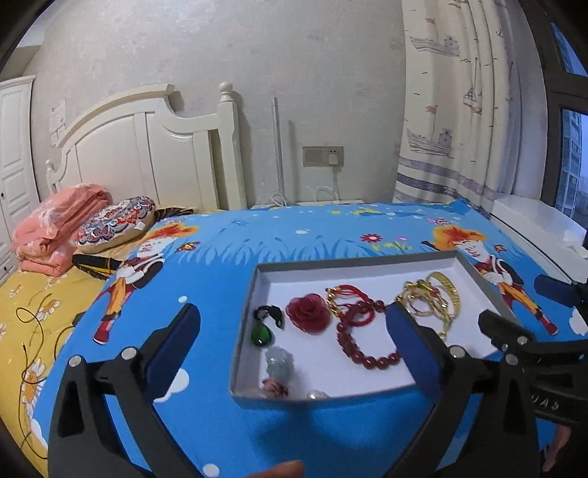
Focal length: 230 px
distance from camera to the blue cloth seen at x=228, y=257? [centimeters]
35.5 cm
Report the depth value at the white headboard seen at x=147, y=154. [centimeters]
85.8 cm
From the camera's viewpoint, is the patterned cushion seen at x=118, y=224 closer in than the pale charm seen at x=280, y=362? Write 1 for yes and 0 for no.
0
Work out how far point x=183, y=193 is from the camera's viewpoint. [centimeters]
95.7 cm
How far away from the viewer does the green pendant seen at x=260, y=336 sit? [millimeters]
209 mm
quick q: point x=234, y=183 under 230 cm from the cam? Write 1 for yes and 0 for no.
1
